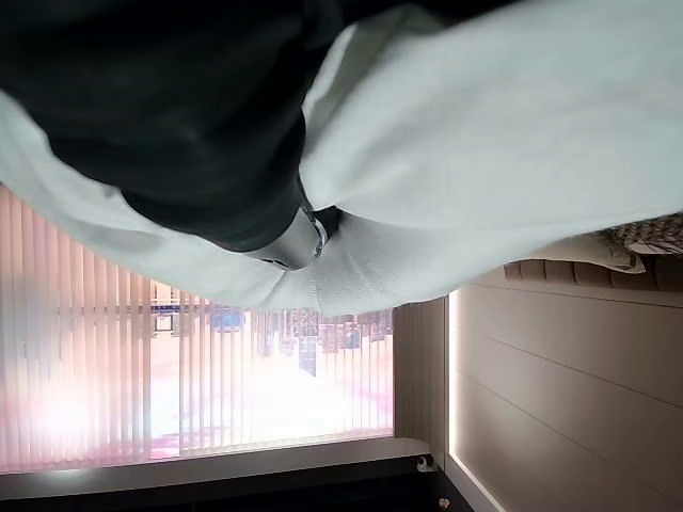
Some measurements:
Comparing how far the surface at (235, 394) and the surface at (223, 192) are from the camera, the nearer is the surface at (223, 192).
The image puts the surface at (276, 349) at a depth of 6.1 ft.
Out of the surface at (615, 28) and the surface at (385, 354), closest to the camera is the surface at (615, 28).
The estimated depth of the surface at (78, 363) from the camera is 5.6 ft.
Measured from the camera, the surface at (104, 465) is 5.7 ft away.
